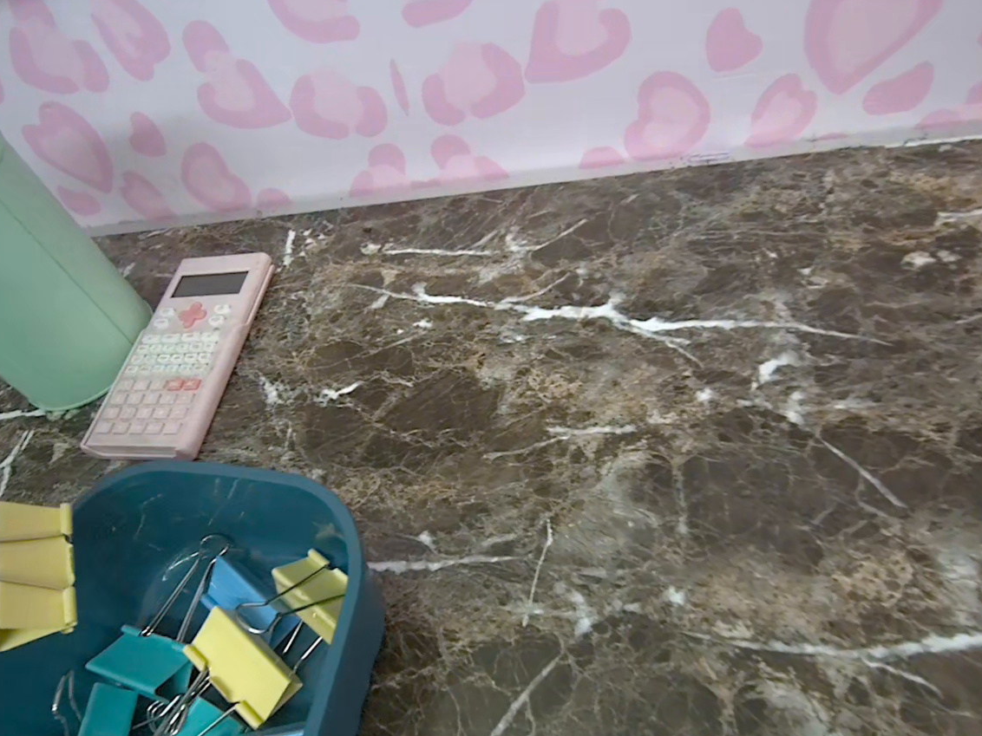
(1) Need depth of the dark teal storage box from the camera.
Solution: 302 millimetres
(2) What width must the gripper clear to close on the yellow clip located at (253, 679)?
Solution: 29 millimetres
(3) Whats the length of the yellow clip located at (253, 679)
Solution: 52 millimetres
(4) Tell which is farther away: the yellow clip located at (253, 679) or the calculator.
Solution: the calculator
